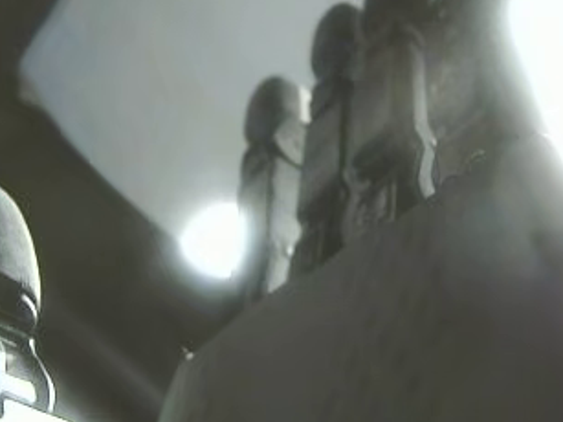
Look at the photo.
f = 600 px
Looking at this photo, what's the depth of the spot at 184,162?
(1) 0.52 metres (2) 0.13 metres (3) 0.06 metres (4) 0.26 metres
(1)
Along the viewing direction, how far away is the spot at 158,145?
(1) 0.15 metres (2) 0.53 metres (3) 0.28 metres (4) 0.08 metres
(2)
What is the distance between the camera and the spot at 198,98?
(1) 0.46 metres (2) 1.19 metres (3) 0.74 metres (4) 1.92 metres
(1)
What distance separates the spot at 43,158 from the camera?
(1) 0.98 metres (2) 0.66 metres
(2)
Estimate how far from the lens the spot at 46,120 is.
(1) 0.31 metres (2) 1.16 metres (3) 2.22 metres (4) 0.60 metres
(4)
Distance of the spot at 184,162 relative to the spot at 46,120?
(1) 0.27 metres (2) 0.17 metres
(2)
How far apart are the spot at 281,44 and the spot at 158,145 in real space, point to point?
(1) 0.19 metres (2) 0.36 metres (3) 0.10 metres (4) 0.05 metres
(1)
